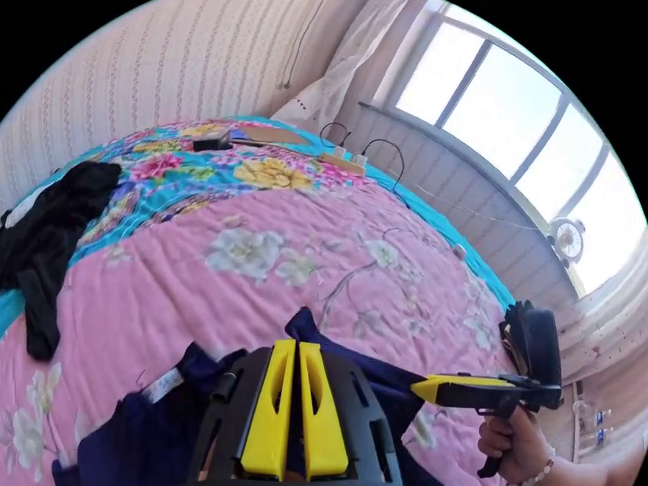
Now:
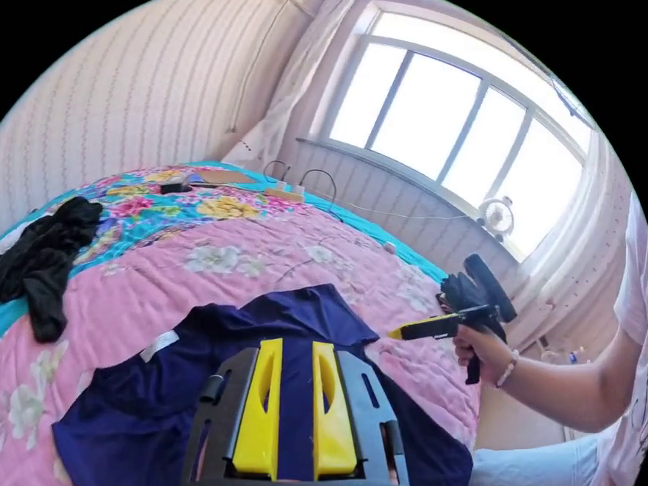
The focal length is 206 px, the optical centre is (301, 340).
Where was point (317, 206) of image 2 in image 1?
[380, 184]
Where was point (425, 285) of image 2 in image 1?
[490, 309]
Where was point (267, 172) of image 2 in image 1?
[324, 135]
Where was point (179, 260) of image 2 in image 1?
[200, 250]
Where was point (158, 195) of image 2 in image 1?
[190, 152]
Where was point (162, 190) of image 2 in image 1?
[195, 146]
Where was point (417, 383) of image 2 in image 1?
[462, 453]
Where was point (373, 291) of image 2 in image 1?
[440, 316]
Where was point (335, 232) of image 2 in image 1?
[401, 222]
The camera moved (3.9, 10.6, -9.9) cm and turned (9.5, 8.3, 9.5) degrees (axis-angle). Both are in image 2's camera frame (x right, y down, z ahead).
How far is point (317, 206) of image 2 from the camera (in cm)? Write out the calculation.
In image 1: (380, 184)
Lens distortion: too large to triangulate
Depth by eye ≈ 90.5 cm
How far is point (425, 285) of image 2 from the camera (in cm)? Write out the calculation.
In image 1: (490, 309)
Lens distortion: too large to triangulate
Depth by eye ≈ 69.5 cm
